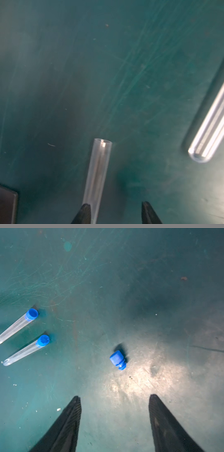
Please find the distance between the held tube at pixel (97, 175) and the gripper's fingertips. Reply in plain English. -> The gap is 37 millimetres.
